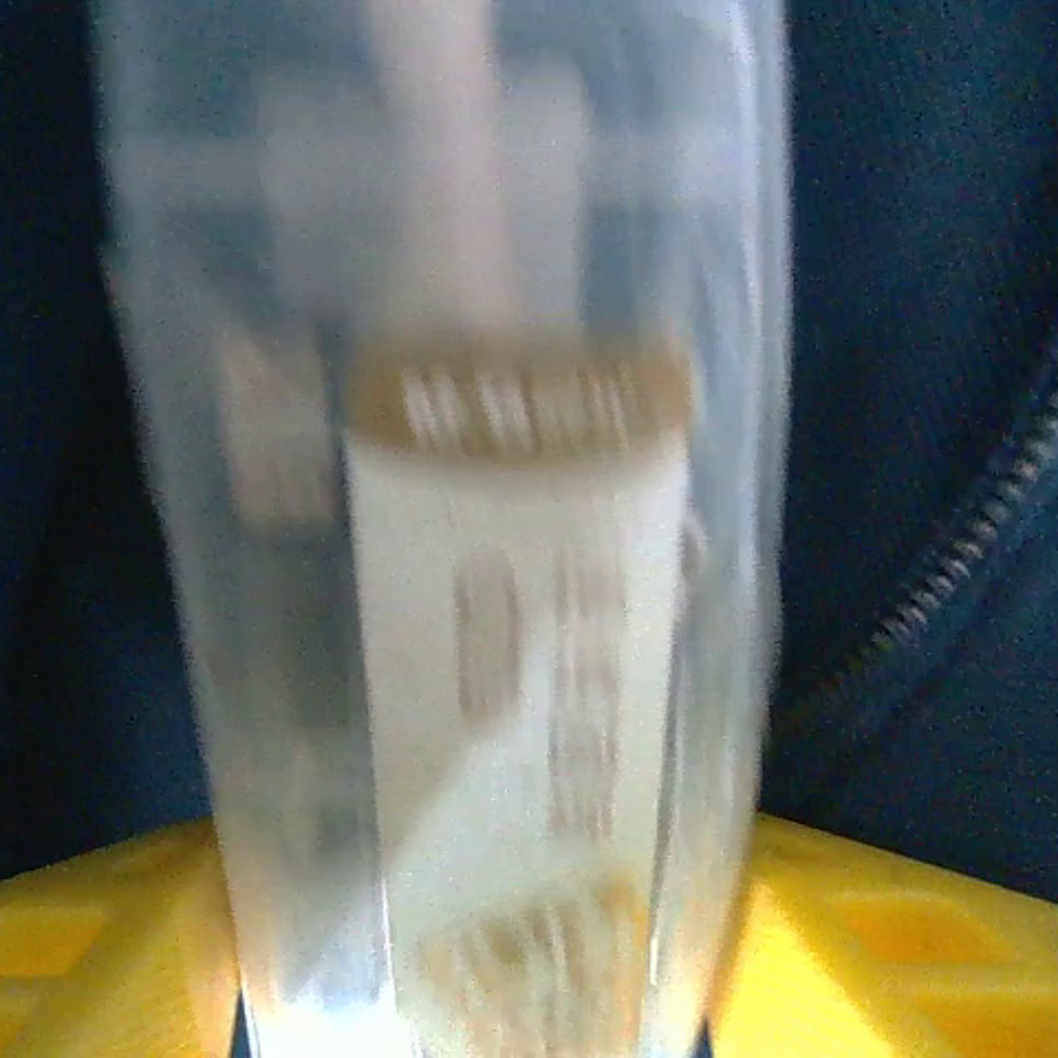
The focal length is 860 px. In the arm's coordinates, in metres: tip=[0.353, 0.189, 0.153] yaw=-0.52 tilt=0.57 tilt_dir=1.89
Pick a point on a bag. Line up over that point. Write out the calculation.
Bag: at (512, 737)
Going straight down, the gripper lands at: (469, 855)
Gap right in the image ≈ 0.011 m
Gap up in the image ≈ 0.018 m
Image right, in the arm's axes = (cos(yaw), sin(yaw)) = (cos(-0.52), sin(-0.52)) = (0.868, -0.497)
Image up, in the arm's axes = (-sin(yaw), cos(yaw)) = (0.497, 0.868)
Move = gap right · image right + gap up · image up = 0.011 · (0.868, -0.497) + 0.018 · (0.497, 0.868) = (0.018, 0.010) m
Goal = tip + move = (0.353, 0.189) + (0.018, 0.010) = (0.371, 0.199) m
Length of the move = √(0.018² + 0.010²) = 0.021 m
Lined up before the move (within 0.02 m)? 0.021 ≥ 0.02, so no
